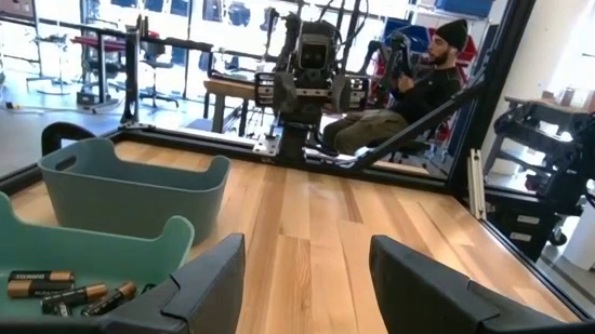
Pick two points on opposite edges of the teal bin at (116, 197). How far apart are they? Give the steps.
Physical size ≈ 18.6 cm
Edge pixels: (43, 176), (220, 202)
Size in the image = sqrt((220 - 43)^2 + (202 - 176)^2) = 179 px
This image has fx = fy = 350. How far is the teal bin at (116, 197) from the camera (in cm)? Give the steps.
Depth = focal length * physical size / size in the image = 350 * 18.6 / 179 = 36.4 cm
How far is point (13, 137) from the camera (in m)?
2.822
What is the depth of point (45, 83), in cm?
391.3
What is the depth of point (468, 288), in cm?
7.1
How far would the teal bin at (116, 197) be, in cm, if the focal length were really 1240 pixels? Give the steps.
Depth = focal length * physical size / size in the image = 1240 * 18.6 / 179 = 128.8 cm
